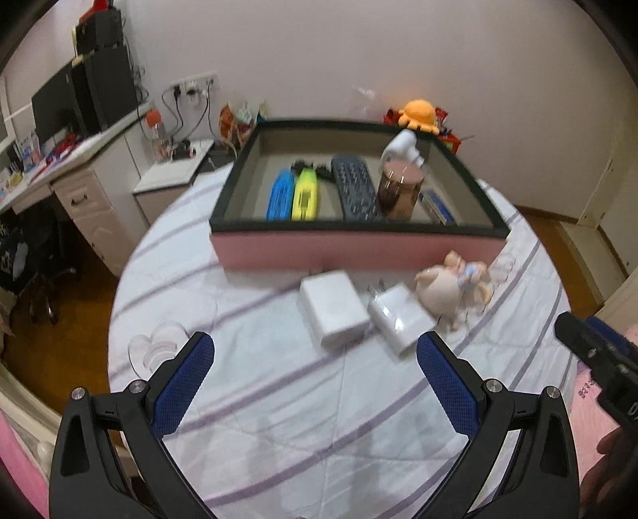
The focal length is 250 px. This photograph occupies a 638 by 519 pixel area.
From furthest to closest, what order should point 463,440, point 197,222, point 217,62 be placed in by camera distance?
point 217,62
point 197,222
point 463,440

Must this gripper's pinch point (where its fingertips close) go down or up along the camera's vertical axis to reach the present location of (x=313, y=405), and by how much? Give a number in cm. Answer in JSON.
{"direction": "down", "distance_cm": 6.5}

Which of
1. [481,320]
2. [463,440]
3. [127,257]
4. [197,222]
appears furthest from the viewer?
[127,257]

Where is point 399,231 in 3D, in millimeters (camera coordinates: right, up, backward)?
(70, 26, -192)

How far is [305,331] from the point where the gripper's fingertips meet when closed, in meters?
0.06

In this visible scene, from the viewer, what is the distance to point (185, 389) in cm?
7.5

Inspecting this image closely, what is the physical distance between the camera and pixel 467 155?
115.1 centimetres

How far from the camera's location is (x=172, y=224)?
0.26 metres

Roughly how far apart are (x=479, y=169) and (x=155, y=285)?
5.592 ft

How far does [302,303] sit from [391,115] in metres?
1.09

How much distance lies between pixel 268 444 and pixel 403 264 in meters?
0.19

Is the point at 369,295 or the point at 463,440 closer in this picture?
the point at 463,440

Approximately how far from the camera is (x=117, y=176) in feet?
2.31

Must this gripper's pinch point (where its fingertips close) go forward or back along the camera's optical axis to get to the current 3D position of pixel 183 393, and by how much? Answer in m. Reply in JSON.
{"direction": "back", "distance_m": 0.057}

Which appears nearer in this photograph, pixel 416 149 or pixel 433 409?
pixel 433 409

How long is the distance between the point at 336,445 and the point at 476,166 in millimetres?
1649

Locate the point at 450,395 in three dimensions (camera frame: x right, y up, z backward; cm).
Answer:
(5.2, -5.0, -7.2)

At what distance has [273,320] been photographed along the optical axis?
194mm

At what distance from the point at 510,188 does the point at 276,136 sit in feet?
6.05

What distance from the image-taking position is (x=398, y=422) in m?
0.14

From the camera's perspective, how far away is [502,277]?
0.22m

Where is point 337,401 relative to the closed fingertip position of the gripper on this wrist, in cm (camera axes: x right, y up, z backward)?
(1.7, -6.3, -2.3)

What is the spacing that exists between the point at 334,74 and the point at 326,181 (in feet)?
2.99

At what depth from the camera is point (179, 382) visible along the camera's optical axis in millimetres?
72

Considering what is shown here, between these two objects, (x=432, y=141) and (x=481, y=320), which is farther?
(x=432, y=141)

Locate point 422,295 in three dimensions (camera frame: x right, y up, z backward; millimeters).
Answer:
(90, -27, -188)

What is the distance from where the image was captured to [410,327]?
0.18m
